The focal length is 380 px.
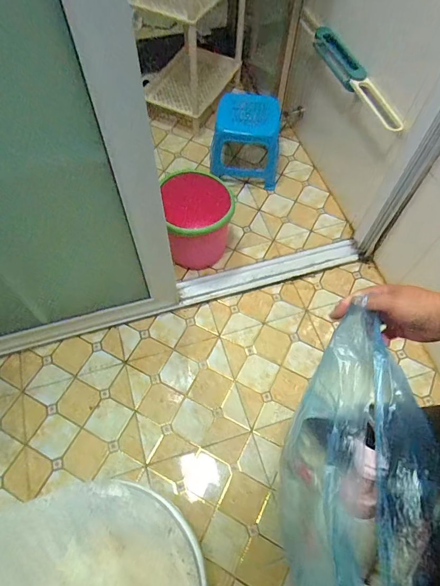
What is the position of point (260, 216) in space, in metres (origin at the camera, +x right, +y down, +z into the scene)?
(0.161, -0.300, 1.481)

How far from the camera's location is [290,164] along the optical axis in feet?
5.18

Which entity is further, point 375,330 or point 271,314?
point 271,314

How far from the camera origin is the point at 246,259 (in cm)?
136.6

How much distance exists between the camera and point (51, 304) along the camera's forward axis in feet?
3.54

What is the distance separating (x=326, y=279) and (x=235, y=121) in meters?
0.65

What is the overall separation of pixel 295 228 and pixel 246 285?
31.2 centimetres

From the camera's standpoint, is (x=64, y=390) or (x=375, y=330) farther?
(x=64, y=390)

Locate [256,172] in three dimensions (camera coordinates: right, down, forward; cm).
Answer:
(14.8, -49.1, 154.3)

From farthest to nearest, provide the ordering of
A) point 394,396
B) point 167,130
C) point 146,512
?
point 167,130 → point 146,512 → point 394,396

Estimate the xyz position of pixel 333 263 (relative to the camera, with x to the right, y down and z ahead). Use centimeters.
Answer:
(40.7, -10.5, 135.4)

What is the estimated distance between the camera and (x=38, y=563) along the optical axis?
559 mm

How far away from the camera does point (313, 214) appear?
1474 mm

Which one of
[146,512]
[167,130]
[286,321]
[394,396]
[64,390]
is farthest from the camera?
[167,130]

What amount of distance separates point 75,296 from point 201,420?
1.667 feet

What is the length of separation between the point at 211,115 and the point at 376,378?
1600 mm

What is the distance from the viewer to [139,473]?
1013 millimetres

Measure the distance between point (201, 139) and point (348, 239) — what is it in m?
0.82

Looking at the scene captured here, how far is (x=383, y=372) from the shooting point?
460 mm

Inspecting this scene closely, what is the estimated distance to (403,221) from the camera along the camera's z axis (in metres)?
1.15

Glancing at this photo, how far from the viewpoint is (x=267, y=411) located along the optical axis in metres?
1.11

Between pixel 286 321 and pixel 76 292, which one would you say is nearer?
pixel 76 292

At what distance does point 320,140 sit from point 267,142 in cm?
43.7
